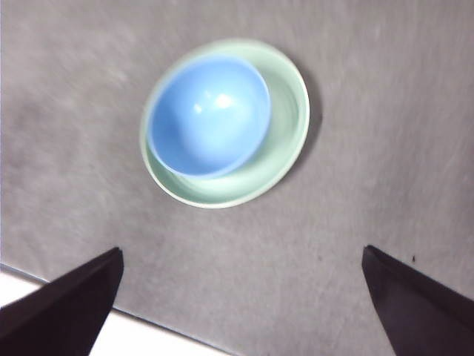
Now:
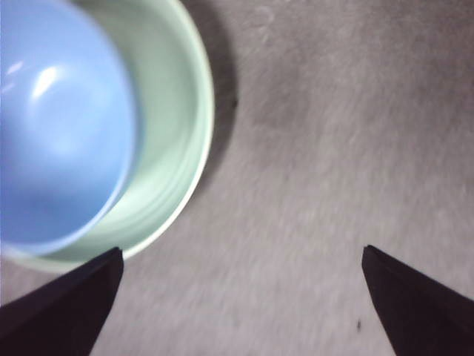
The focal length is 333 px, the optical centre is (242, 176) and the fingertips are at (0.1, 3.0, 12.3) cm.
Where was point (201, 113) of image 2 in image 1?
[300, 121]
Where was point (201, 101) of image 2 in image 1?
[301, 115]
